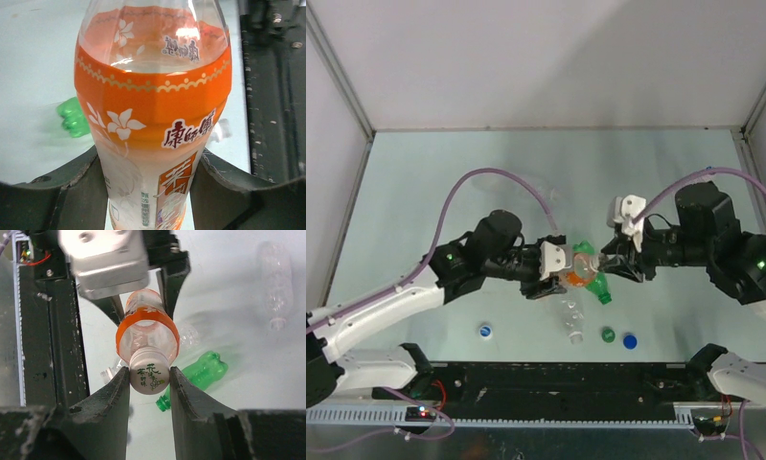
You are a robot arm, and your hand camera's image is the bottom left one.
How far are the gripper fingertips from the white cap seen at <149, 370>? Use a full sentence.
The white cap seen at <149, 370> sits 0.8 cm from the gripper's fingertips.
